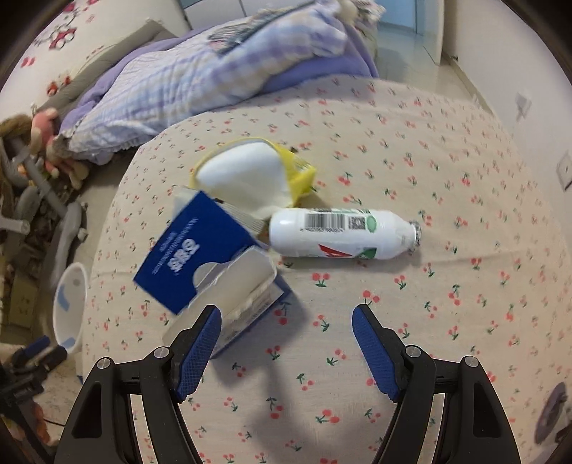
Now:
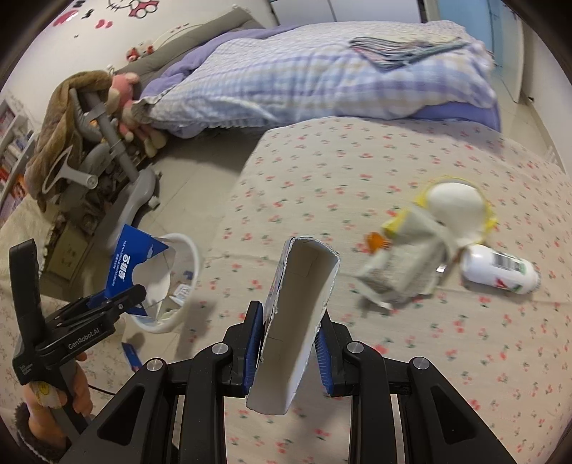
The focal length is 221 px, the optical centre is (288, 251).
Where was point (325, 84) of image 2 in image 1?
[182, 87]
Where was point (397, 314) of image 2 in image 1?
hidden
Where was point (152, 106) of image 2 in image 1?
[69, 139]
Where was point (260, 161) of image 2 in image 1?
[126, 180]
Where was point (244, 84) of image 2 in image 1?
[128, 105]
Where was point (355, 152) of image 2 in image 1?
[193, 148]
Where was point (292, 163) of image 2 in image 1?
[143, 176]
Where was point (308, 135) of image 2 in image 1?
[161, 144]
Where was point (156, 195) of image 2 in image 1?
[84, 226]
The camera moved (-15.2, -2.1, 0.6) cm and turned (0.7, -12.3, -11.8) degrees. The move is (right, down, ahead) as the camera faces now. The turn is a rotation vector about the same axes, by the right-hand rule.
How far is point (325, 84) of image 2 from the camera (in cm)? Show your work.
Match in image 1: (182, 87)
Lens distortion: too large to triangulate
Estimated depth ≈ 36.1 cm
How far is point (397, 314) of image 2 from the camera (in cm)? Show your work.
Match in image 1: hidden, so can't triangulate
Estimated depth ≈ 19.3 cm
